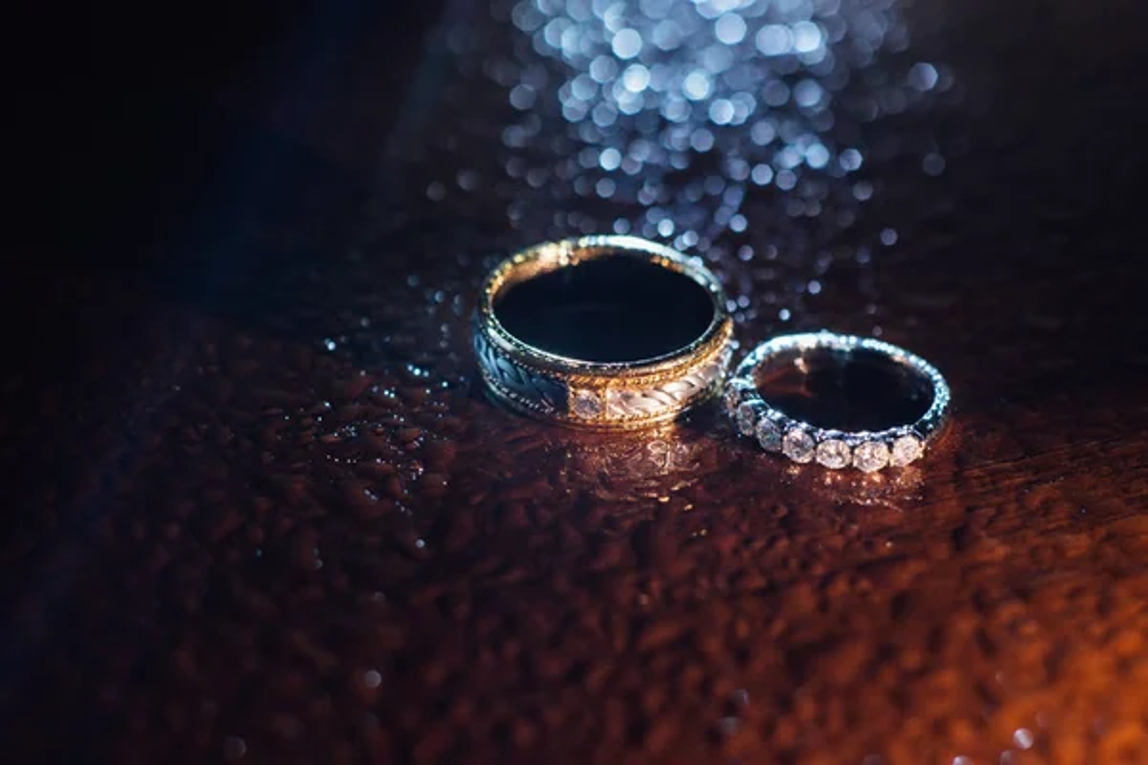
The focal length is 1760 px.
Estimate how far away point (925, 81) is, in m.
0.204
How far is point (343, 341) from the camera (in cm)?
16.4
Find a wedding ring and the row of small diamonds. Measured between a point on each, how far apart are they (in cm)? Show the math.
Wedding ring: at (601, 333), depth ≈ 16.1 cm
Row of small diamonds: at (806, 438), depth ≈ 14.8 cm
Difference across the image ≈ 1.9 cm
Depth difference = 16.1 - 14.8 = 1.3 cm
Distance = √(difference across the image² + depth difference²) = √(1.9² + 1.3²) = 2.3 cm
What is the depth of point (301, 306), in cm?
16.8
